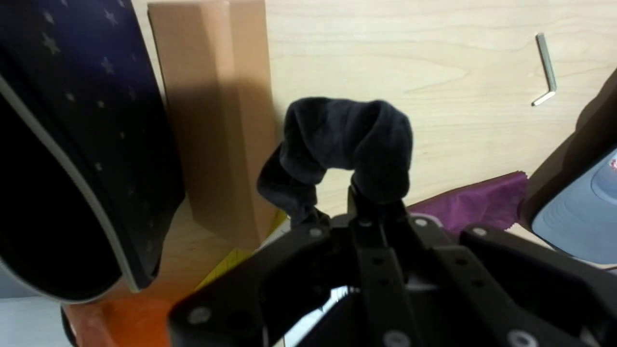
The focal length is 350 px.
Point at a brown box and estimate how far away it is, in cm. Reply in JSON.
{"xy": [221, 120], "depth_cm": 20.6}
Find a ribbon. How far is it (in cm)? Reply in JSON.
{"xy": [337, 129], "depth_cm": 13.4}
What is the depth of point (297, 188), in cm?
15.2
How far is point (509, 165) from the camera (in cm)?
34.0
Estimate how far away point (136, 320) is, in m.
0.300
